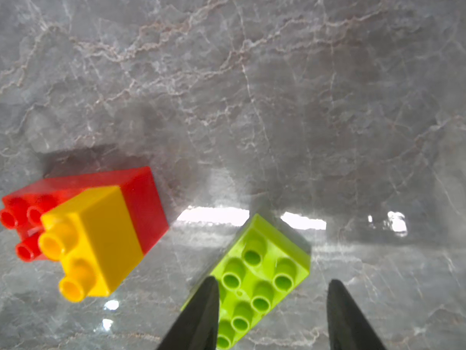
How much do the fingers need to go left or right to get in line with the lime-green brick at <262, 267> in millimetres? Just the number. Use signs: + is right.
-3
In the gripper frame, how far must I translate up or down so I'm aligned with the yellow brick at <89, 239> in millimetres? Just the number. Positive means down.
-23
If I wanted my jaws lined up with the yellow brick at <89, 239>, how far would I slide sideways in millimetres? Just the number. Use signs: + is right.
-61
